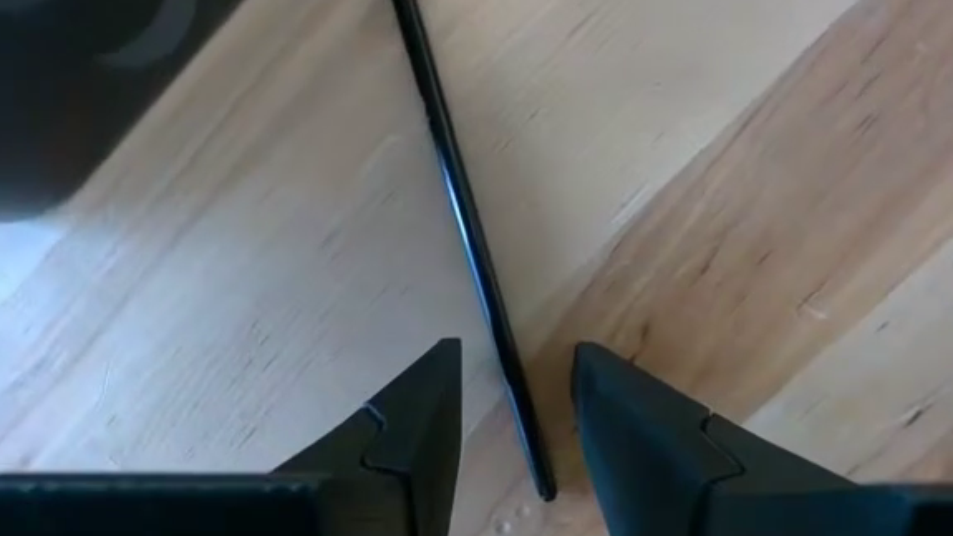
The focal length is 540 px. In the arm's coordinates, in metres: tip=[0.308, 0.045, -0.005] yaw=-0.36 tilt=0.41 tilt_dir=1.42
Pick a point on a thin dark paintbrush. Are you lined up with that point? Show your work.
Thin dark paintbrush: pixel (468, 241)
Spot straight below the gripper: (517, 369)
Gap right in the image ≈ -0.009 m
Gap up in the image ≈ 0.026 m
Image right, in the arm's axes = (cos(yaw), sin(yaw)) = (cos(-0.36), sin(-0.36)) = (0.936, -0.352)
Image up, in the arm's axes = (-sin(yaw), cos(yaw)) = (0.352, 0.936)
Move = gap right × image right + gap up × image up = -0.009 × (0.936, -0.352) + 0.026 × (0.352, 0.936) = (0.001, 0.028) m
New position = tip + move = (0.308, 0.045) + (0.001, 0.028) = (0.309, 0.073) m
Distance to move = √(0.001² + 0.028²) = 0.028 m
Lined up (within 0.02 m)? 0.028 ≥ 0.02, so no
